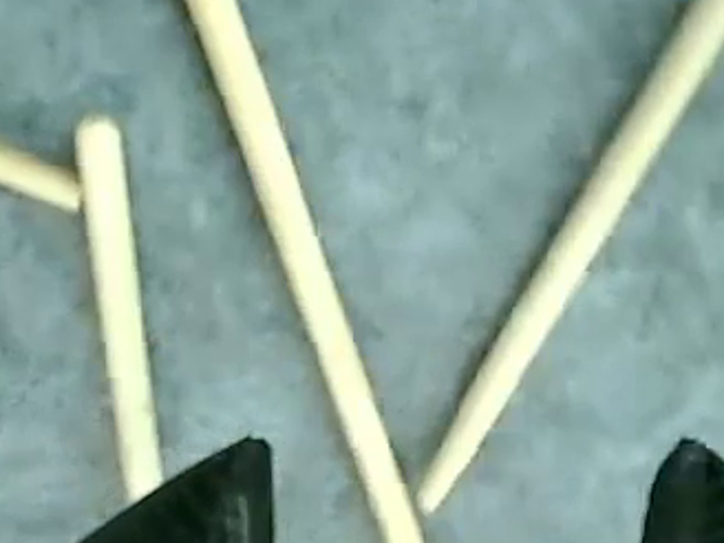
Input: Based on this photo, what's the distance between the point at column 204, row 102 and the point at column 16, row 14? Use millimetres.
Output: It comes to 24 mm.
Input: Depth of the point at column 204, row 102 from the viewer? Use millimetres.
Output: I'd estimate 126 mm.
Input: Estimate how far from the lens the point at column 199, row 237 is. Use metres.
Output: Roughly 0.135 m.
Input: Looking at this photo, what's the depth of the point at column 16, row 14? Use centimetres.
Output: Approximately 12.0 cm.
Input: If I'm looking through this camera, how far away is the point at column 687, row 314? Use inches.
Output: Maybe 5.6 in.
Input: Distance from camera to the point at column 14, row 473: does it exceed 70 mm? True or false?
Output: True.
